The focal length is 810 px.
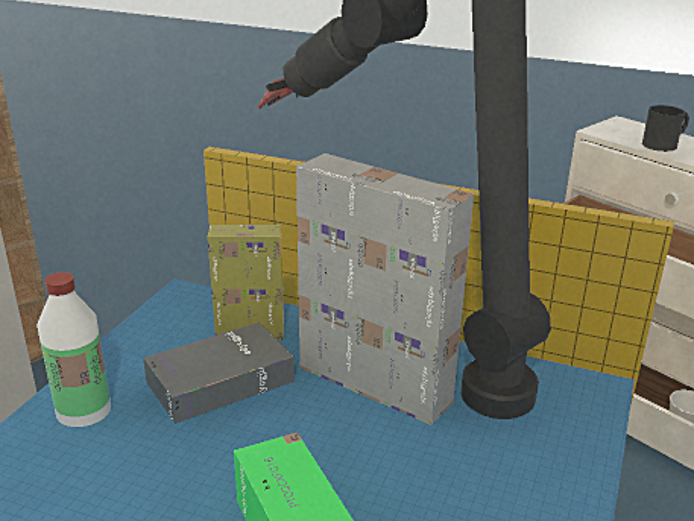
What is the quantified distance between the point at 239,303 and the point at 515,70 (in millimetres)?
480

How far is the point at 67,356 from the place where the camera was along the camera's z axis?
912 millimetres

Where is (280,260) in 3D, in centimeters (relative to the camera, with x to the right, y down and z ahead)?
(-8.7, 0.0, 106.9)

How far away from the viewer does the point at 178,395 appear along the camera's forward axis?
37.44 inches

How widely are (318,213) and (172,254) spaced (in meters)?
1.786

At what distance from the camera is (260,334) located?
106.6cm

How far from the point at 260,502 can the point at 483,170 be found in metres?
0.418

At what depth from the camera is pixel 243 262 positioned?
3.504 ft

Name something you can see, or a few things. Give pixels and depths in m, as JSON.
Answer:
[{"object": "box", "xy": [381, 281], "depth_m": 0.927}, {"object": "bottle", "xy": [73, 354], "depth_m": 0.913}]

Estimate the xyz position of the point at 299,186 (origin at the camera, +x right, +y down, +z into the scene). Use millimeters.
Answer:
(-54, -86, 945)

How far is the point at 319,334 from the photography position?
1.022 metres

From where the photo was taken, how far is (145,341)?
112.2 cm

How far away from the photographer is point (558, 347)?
4.042ft

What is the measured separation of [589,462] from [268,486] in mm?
380

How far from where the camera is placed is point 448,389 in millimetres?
981
